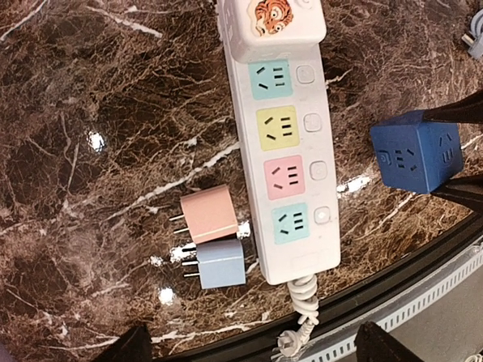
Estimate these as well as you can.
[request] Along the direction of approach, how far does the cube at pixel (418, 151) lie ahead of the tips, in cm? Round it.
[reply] 12 cm.
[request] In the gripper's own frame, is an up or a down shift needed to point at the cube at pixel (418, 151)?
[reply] Up.
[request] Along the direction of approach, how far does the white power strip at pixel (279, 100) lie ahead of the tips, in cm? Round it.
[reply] 17 cm.
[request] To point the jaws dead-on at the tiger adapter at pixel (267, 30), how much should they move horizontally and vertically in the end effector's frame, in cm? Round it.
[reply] 1 cm to the right / 12 cm up.
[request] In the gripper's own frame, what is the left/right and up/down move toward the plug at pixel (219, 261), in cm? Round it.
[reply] 3 cm to the left / 6 cm down.
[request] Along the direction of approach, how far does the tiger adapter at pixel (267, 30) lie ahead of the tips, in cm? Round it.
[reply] 11 cm.
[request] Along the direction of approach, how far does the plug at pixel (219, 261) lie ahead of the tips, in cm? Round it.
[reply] 13 cm.
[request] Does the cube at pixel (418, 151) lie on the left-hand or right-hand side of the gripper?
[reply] Right.
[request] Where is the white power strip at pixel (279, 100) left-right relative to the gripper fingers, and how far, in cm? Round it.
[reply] 2 cm to the right.
